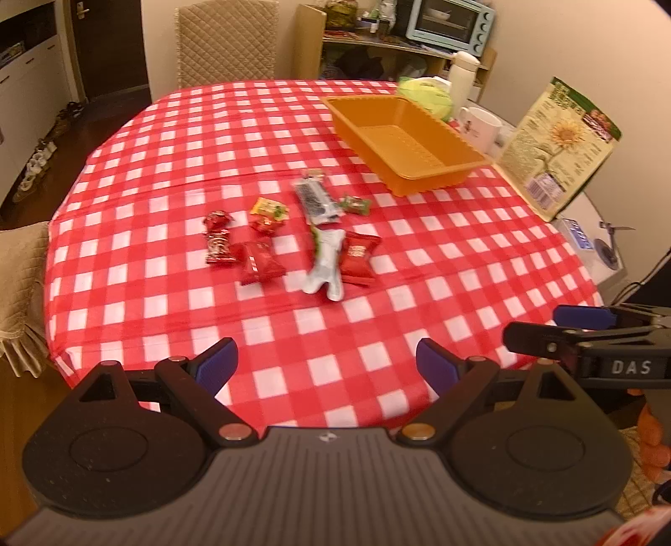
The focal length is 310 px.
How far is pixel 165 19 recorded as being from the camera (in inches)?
37.18

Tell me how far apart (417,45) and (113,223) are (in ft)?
4.611

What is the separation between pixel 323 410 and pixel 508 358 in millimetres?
235

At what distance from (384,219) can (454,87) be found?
0.509 meters

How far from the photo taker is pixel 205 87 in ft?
2.207

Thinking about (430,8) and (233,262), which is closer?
(233,262)

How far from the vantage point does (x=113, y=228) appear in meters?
0.369

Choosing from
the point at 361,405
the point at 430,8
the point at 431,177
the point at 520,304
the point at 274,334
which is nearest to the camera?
the point at 361,405

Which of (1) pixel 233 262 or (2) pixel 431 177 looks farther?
(2) pixel 431 177

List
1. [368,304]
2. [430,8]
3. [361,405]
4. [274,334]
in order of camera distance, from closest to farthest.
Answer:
[361,405] → [274,334] → [368,304] → [430,8]

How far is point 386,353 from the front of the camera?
1.051 feet

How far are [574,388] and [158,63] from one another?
170.2 centimetres

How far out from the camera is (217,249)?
1.157ft

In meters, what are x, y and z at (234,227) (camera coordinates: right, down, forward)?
(-0.122, -0.050, 0.398)

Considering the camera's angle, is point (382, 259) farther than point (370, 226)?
No

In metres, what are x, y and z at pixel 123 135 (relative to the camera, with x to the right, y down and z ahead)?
(-0.434, -0.277, 0.520)

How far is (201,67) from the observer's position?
105.3 cm

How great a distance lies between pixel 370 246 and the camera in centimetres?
37.2

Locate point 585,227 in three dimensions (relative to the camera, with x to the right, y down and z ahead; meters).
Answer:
(0.602, -0.088, 0.540)

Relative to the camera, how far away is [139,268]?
34.0cm

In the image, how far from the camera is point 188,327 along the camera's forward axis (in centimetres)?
30.3

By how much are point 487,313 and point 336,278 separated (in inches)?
8.06

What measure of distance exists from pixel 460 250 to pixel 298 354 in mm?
273
